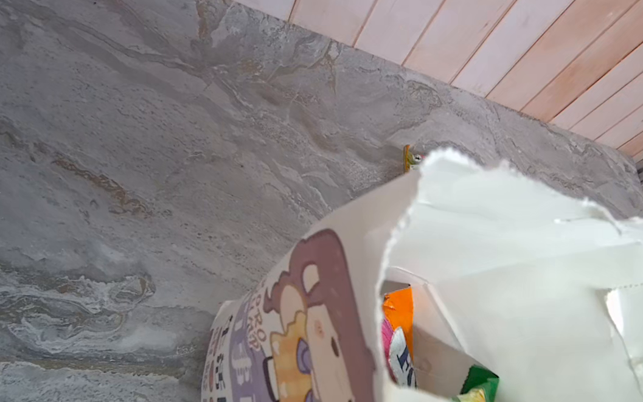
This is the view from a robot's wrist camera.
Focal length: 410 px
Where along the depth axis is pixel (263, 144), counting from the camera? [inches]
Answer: 16.0in
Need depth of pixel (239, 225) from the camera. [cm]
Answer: 36.3cm
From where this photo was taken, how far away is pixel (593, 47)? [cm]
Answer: 50.4cm
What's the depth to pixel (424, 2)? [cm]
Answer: 46.4cm
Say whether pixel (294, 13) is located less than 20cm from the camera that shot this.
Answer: no
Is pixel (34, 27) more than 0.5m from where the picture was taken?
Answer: no
